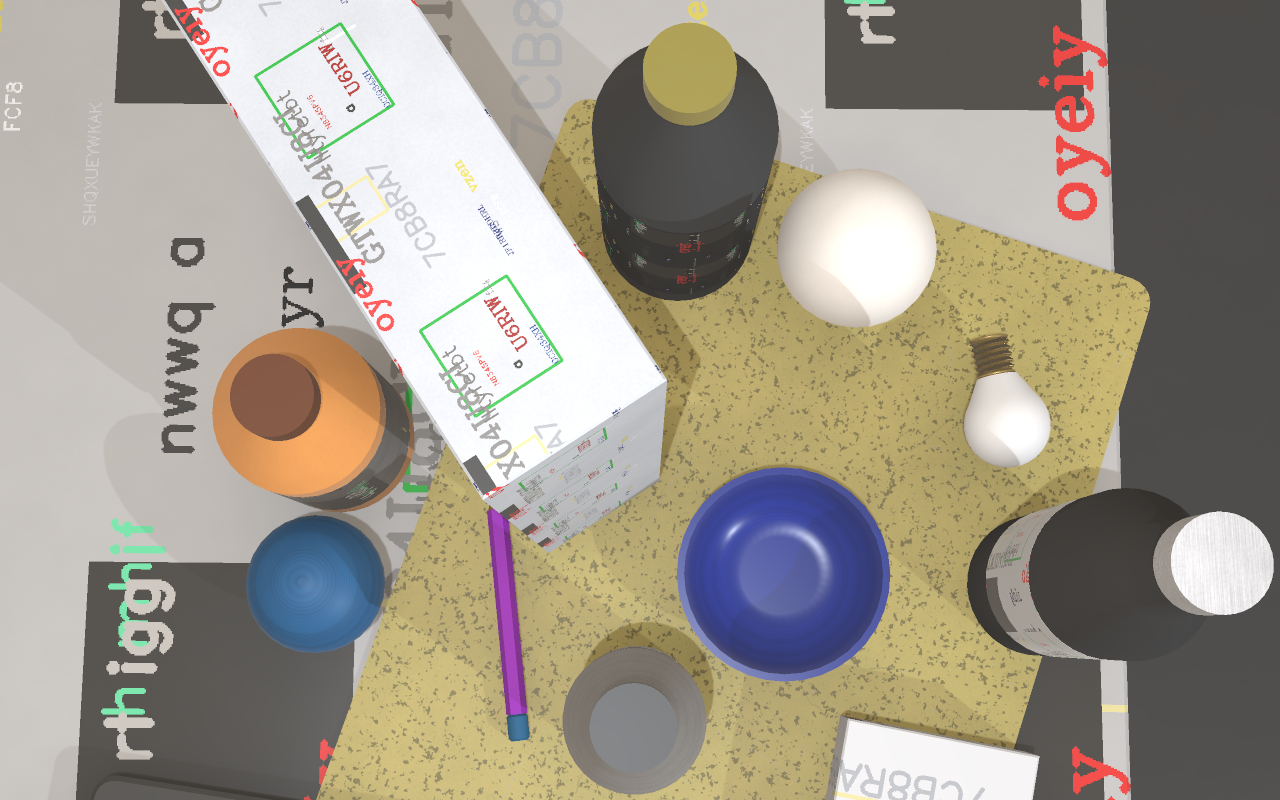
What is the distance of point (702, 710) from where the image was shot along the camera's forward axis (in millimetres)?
603

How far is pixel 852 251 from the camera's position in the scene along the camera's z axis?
66.4 cm

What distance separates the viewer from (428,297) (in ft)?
1.418

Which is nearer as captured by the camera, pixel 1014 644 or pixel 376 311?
pixel 376 311

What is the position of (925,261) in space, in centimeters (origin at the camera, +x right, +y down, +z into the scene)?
(11.7, -5.7, 67.7)

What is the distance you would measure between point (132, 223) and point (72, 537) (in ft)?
0.463

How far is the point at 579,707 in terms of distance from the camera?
593 millimetres

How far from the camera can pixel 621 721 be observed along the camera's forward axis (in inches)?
22.11

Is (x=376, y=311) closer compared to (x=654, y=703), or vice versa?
(x=376, y=311)

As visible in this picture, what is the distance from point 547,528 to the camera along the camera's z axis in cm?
60.5

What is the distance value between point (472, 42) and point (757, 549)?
0.261 m

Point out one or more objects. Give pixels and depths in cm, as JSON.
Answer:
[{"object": "pencil", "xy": [508, 626], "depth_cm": 70.0}]

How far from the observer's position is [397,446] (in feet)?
2.225

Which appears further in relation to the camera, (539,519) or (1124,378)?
(1124,378)

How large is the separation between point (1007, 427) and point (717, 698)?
0.549 feet

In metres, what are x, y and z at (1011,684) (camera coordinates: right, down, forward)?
(0.158, 0.121, 0.704)

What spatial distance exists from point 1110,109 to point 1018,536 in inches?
40.64

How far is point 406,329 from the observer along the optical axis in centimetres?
43.1
